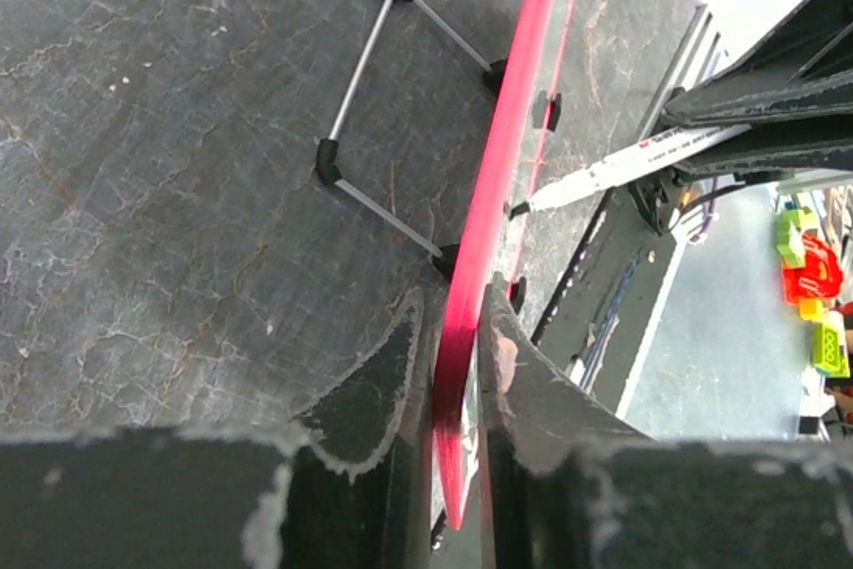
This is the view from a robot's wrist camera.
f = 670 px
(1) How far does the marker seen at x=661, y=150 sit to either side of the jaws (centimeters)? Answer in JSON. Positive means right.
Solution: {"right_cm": 6.4}
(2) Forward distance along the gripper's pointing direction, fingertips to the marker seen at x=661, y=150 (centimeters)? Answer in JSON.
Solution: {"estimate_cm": 7.0}
